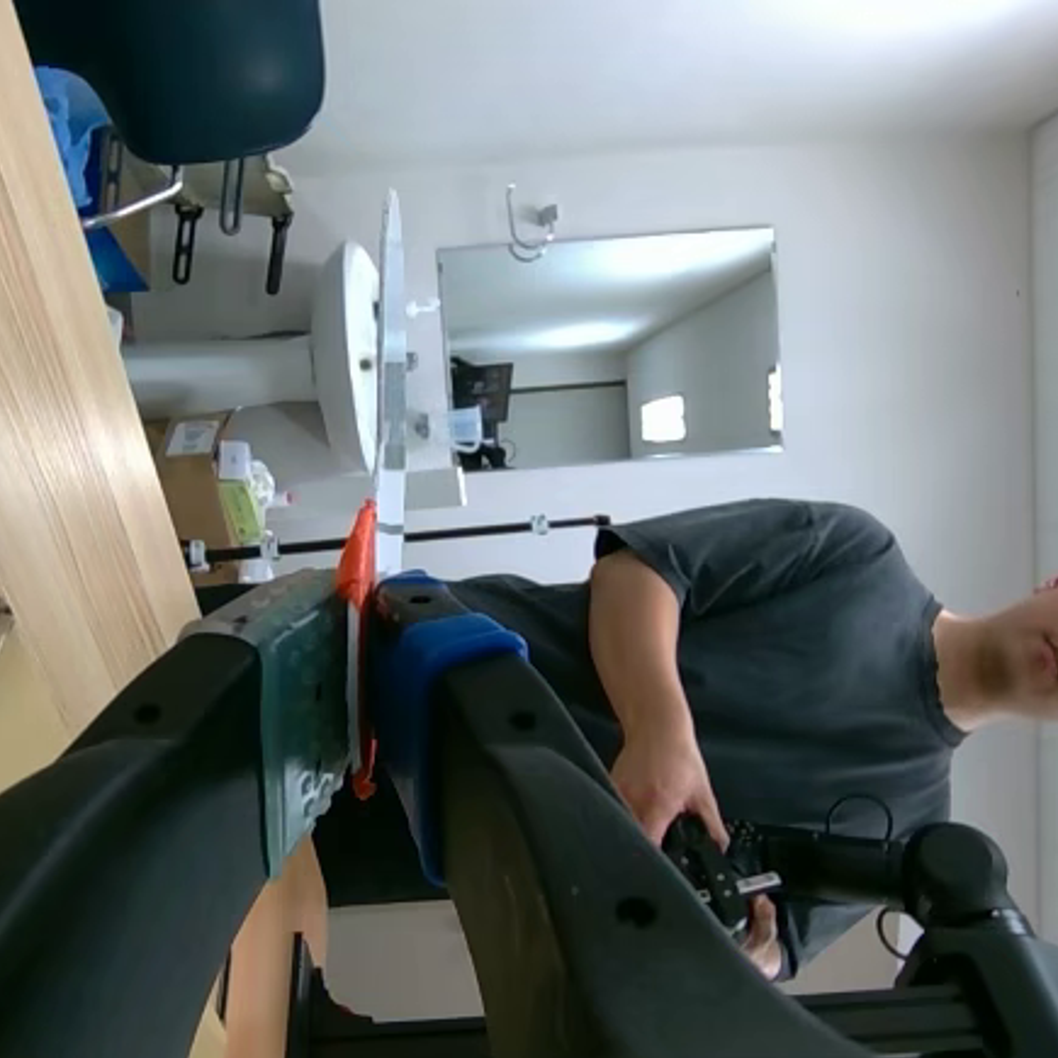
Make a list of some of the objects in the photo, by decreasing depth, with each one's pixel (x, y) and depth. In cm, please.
- wall mirror: [643, 346]; 266.1 cm
- cardboard box: [203, 473]; 202.7 cm
- blue plastic bag: [74, 110]; 159.1 cm
- dark blue chair: [181, 83]; 94.9 cm

